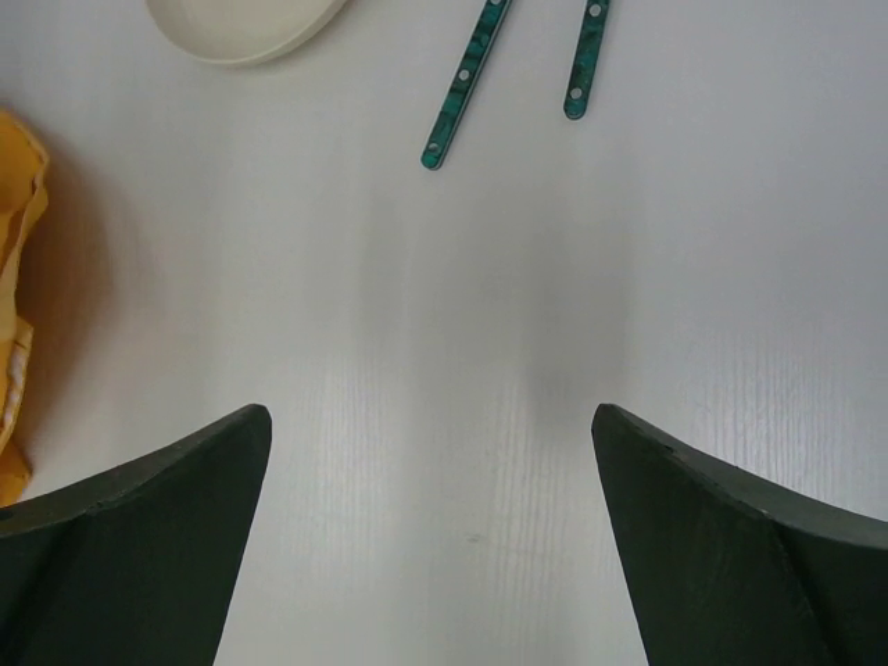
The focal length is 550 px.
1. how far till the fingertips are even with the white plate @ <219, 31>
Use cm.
34.2 cm.
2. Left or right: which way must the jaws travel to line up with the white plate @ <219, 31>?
Left.
